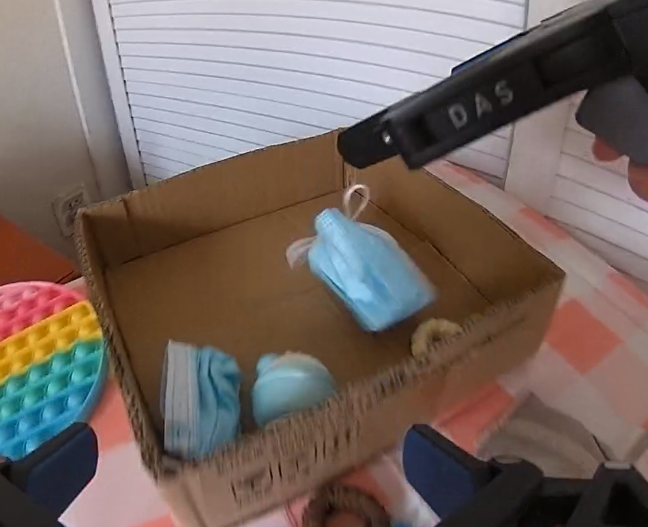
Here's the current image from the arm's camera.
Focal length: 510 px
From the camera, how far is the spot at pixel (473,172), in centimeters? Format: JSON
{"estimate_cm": 57.1}

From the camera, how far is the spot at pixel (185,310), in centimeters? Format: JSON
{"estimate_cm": 35.7}

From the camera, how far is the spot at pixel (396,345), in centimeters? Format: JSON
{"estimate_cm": 32.9}

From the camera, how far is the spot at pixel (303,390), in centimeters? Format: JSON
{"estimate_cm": 24.6}

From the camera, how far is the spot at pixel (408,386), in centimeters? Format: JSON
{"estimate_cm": 24.4}

